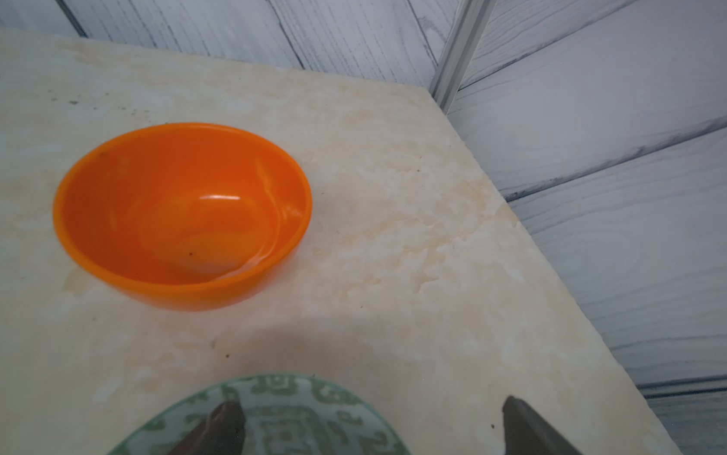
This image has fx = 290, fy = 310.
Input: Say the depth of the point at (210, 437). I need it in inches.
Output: 2.9 inches
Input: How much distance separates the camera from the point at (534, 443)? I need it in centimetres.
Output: 7.0 centimetres
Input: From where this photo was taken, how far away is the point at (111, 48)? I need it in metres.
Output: 0.287 metres
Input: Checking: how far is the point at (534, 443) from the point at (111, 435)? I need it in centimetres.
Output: 16.1 centimetres
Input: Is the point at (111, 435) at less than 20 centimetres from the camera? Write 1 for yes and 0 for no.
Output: 1
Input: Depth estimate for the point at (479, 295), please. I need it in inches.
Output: 8.4 inches
